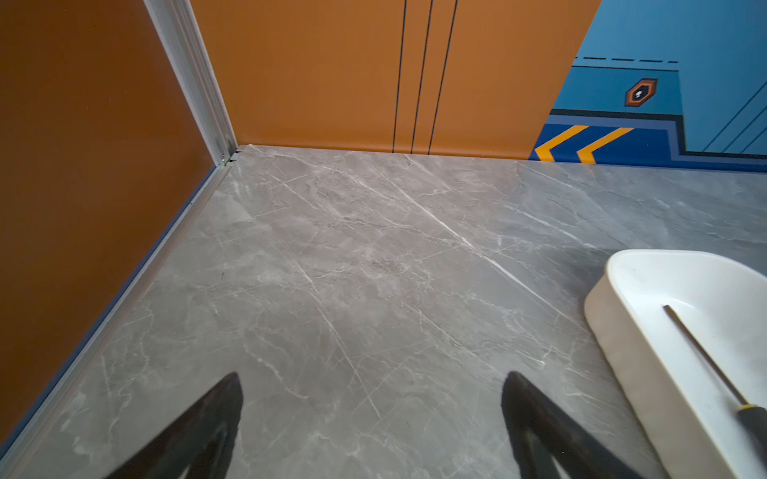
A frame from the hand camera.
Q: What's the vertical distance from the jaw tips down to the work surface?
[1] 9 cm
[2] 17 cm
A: [2] 17 cm
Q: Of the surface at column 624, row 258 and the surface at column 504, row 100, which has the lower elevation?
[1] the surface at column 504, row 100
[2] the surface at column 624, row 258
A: [2] the surface at column 624, row 258
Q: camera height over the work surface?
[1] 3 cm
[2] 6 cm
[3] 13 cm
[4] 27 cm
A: [4] 27 cm
